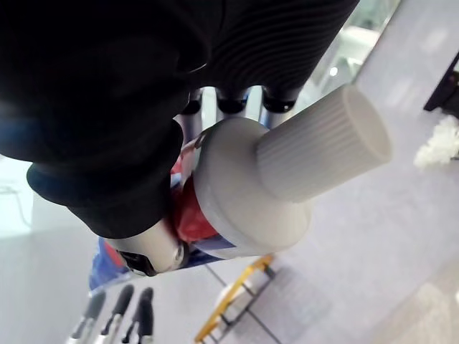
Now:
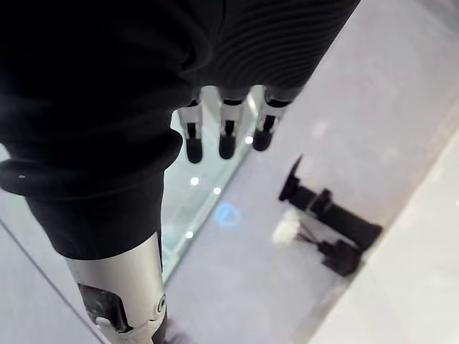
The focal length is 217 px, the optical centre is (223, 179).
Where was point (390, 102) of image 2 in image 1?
out of view
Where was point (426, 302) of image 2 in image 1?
out of view
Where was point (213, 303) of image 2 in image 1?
[317, 239]
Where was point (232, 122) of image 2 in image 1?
moved
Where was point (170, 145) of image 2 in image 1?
on the gripper
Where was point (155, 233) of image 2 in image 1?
on the gripper
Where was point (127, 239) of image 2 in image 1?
on the gripper
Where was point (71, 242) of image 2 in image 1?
on the gripper
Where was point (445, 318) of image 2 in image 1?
out of view
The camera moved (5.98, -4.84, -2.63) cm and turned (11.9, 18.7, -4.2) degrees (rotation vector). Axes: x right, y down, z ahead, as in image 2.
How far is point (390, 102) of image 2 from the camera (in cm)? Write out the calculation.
In image 1: out of view, so can't triangulate
Estimated depth ≈ 43.8 cm
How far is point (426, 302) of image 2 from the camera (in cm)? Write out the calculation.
In image 1: out of view, so can't triangulate
Estimated depth ≈ 28.7 cm
